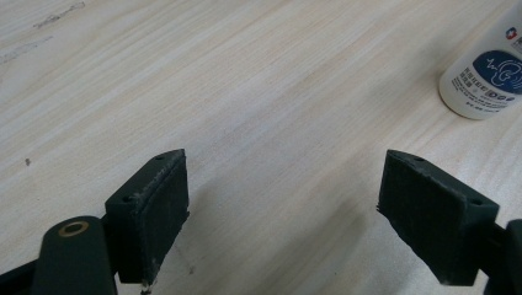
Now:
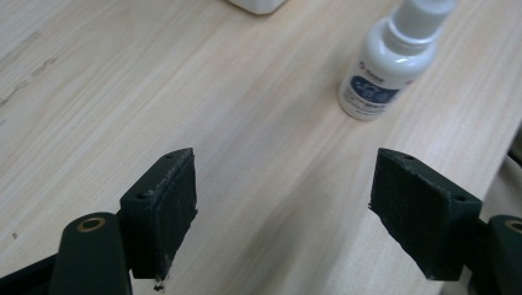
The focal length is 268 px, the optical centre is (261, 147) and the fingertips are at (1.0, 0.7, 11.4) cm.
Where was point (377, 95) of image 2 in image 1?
[516, 78]
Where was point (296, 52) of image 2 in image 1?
[390, 31]
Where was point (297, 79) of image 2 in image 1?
[390, 58]
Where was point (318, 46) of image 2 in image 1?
[418, 29]
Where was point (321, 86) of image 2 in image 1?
[420, 71]
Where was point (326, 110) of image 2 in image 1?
[423, 98]
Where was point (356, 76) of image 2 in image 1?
[492, 51]
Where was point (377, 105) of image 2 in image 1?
[506, 95]
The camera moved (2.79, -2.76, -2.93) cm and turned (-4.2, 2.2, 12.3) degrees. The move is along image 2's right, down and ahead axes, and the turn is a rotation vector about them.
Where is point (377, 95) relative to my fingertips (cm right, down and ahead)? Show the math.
Same point in image 1: (516, 78)
Lens distortion: small
Corrected for the turn = (516, 78) rotated by (4.2, -2.2, -12.3) degrees = (482, 8)
Parallax in x = 482 - 377 = 105 px
Pixels from centre = 482 - 261 = 221 px
Depth = (focal length * move right - pixels from centre * move ahead) / parallax = (268 * 2.79 - 221 * (-2.93)) / 105 = (747.72 - (-647.53)) / 105 = 1395.25 / 105 = 13.3 cm
Right of the camera = (x - centre x) * depth / focal length = (377 - 261) * 13.3 / 268 = 5.8 cm
Down from the camera = (y - centre y) * depth / focal length = (95 - 147) * 13.3 / 268 = -2.6 cm
Offset = (right, down, depth) - fingertips = (5.8, -2.6, 13.3) - (1.0, 0.7, 11.4) = (4.8, -3.3, 1.9) cm
Is that point where the fingertips would close? no
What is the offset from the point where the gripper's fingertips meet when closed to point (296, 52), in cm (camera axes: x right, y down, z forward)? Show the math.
Same point in image 1: (390, 31)
Lens distortion: small
Corrected for the turn = (390, 31) rotated by (4.2, -2.2, -12.3) degrees = (352, -16)
Parallax in y = -16 - 52 = -68 px
Pixels from centre = -16 - 147 = -163 px
Depth = (focal length * move down - pixels from centre * move ahead) / parallax = (268 * (-2.76) - (-163) * (-2.93)) / (-68) = (-739.68 - 477.59) / (-68) = -1217.27 / (-68) = 17.9 cm
Right of the camera = (x - centre x) * depth / focal length = (296 - 261) * 17.9 / 268 = 2.3 cm
Down from the camera = (y - centre y) * depth / focal length = (52 - 147) * 17.9 / 268 = -6.3 cm
Offset = (right, down, depth) - fingertips = (2.3, -6.3, 17.9) - (1.0, 0.7, 11.4) = (1.3, -7.0, 6.5) cm
Is that point where the fingertips would close? no
